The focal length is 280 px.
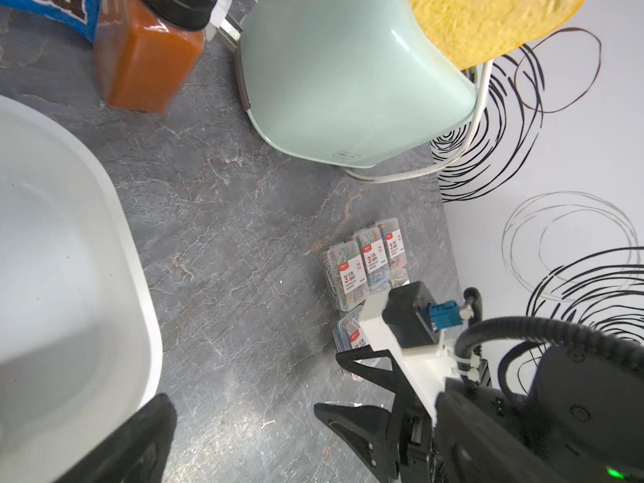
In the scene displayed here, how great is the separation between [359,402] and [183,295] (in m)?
0.253

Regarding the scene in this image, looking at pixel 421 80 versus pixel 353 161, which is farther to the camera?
pixel 353 161

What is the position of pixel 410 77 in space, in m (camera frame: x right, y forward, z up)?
(0.064, 0.212, 0.113)

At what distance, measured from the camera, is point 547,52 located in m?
0.536

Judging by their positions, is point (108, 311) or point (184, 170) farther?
point (184, 170)

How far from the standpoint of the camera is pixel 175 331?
0.205 m

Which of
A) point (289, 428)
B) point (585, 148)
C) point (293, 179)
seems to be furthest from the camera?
point (585, 148)

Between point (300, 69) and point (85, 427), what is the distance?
0.870 ft

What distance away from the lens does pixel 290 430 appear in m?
0.269

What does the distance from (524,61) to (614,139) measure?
0.200 meters

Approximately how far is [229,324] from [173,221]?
0.309ft

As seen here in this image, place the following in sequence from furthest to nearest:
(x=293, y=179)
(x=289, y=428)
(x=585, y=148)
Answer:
1. (x=585, y=148)
2. (x=293, y=179)
3. (x=289, y=428)

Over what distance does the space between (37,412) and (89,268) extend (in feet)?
0.258

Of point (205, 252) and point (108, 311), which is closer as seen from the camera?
point (108, 311)

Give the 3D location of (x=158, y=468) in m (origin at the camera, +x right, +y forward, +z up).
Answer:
(-0.050, 0.081, -0.065)

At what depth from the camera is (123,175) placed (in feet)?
0.636

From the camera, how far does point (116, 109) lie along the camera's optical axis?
0.197m

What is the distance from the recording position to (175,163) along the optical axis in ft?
0.730

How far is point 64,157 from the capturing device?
0.417 ft

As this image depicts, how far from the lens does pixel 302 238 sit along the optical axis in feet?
1.033

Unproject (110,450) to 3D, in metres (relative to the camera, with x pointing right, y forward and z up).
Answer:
(-0.052, 0.064, -0.048)

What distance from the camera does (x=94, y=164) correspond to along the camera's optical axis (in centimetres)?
12.9

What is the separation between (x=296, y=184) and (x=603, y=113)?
0.554m
